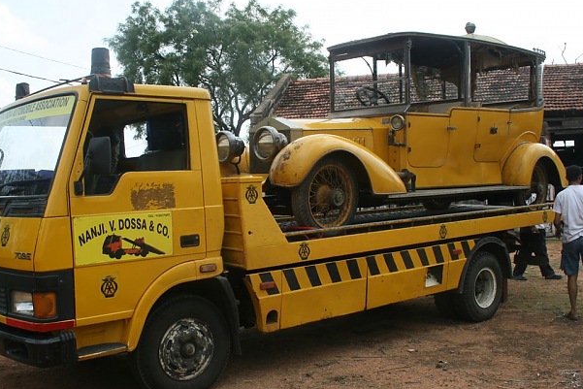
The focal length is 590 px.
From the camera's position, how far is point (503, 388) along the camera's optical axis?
4.71 m

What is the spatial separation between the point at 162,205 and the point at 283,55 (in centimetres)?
2200

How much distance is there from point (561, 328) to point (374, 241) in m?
2.52

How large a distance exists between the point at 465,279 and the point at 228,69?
759 inches

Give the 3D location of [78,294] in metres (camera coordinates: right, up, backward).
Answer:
(-1.42, -0.66, -3.91)

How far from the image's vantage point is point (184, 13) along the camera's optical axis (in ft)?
81.1

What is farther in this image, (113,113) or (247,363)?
(247,363)

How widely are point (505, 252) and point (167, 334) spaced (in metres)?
4.65

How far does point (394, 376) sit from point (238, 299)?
1477mm

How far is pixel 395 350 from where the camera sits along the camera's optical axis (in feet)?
19.2

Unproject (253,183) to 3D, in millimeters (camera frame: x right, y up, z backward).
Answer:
(-310, 87, -4847)

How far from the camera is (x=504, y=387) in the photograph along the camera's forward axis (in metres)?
4.73

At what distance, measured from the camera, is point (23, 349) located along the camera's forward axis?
3.91 m

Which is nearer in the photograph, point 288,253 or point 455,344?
point 288,253

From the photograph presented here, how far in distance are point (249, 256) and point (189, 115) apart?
1.21m

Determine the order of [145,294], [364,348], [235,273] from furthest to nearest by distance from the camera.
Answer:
[364,348], [235,273], [145,294]

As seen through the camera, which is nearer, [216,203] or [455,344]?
[216,203]

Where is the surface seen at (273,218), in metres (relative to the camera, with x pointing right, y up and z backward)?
(-0.15, -0.20, -4.95)

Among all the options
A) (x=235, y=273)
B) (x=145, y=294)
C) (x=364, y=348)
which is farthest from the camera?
(x=364, y=348)

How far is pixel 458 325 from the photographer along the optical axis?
6.92 metres

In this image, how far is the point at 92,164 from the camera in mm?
3919

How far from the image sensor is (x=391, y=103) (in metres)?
6.84

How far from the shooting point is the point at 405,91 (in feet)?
21.9
